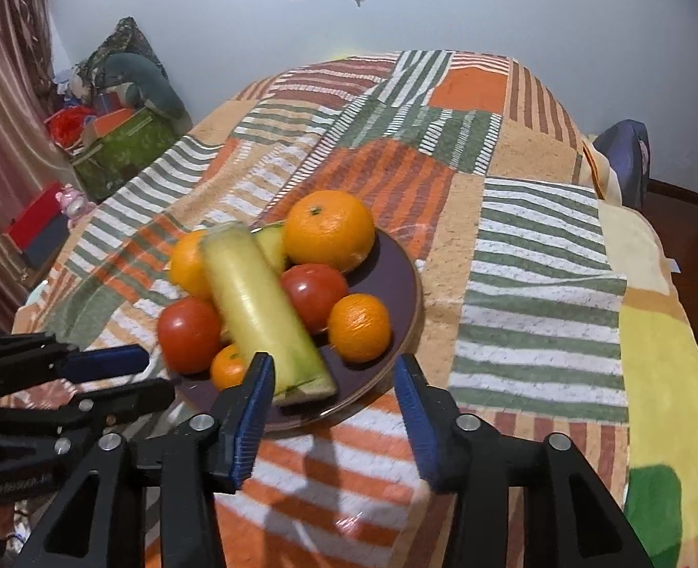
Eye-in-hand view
* **the spot at pixel (489, 388)-the spot at pixel (243, 408) closer to camera:** The spot at pixel (243, 408)
* **the spot at pixel (450, 331) camera range:** 20.0 cm
* **the spot at pixel (569, 453)-the spot at pixel (324, 395) closer to camera:** The spot at pixel (569, 453)
